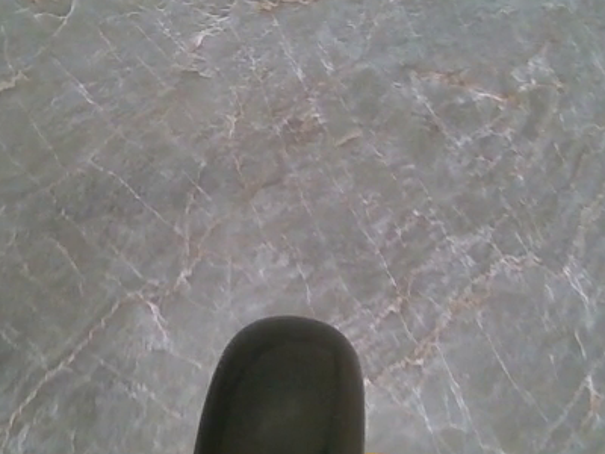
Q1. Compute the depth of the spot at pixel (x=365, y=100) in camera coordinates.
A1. Roughly 21.0 cm

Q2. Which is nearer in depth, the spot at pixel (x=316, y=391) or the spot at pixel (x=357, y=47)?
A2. The spot at pixel (x=316, y=391)

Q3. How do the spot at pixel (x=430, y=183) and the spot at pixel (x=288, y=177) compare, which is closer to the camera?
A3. The spot at pixel (x=288, y=177)

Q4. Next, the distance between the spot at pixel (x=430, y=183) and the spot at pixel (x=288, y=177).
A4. Roughly 5.8 cm

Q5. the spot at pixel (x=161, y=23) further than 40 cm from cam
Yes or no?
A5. No

